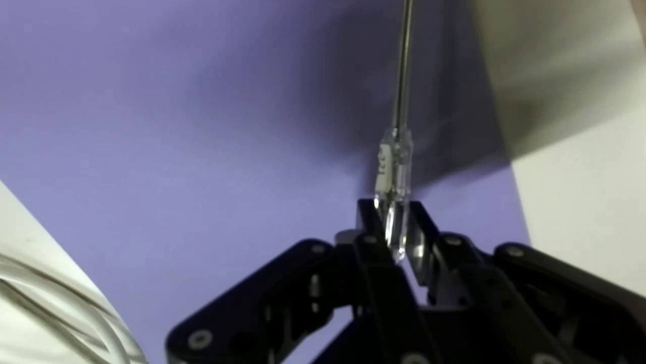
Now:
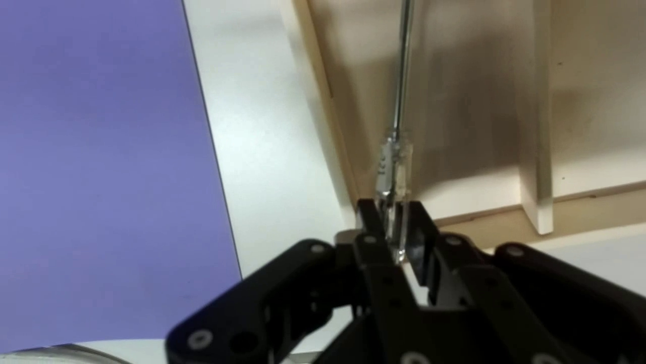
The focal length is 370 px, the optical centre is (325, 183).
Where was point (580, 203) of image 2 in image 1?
out of view
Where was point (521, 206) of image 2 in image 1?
out of view
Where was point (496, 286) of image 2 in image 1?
on the gripper
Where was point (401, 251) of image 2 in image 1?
moved
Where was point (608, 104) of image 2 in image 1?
out of view
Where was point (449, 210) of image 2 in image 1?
out of view
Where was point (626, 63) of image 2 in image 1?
out of view
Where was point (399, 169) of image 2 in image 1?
moved
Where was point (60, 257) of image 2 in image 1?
hidden
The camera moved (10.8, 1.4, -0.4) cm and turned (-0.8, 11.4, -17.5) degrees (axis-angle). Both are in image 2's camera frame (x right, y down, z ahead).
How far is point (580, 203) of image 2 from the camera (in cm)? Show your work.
In image 1: out of view, so can't triangulate
Estimated depth: about 18.5 cm
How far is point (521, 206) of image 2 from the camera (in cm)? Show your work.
In image 1: out of view, so can't triangulate
Estimated depth: about 19.0 cm
